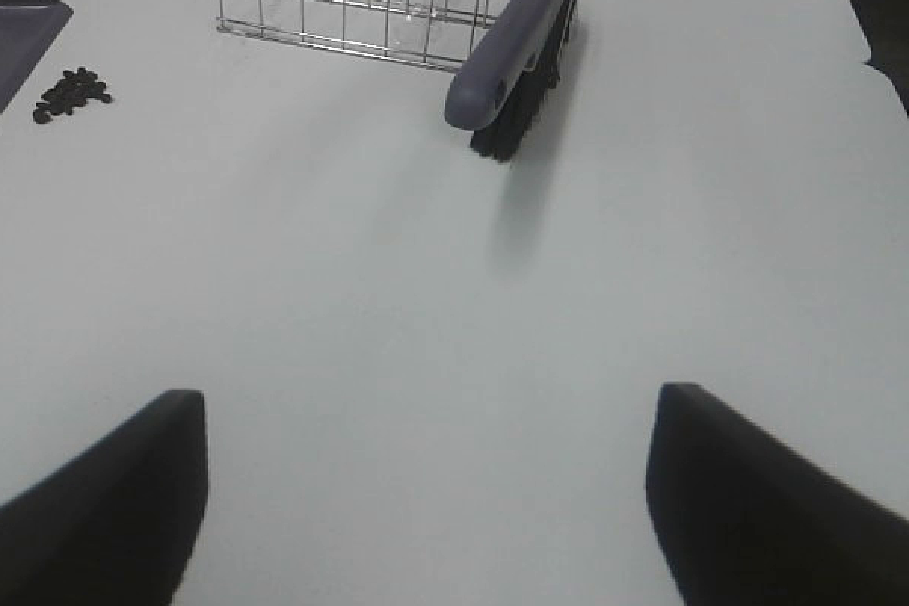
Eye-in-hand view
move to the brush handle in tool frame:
Right by 5.7 centimeters; up by 2.2 centimeters; forward by 34.9 centimeters.
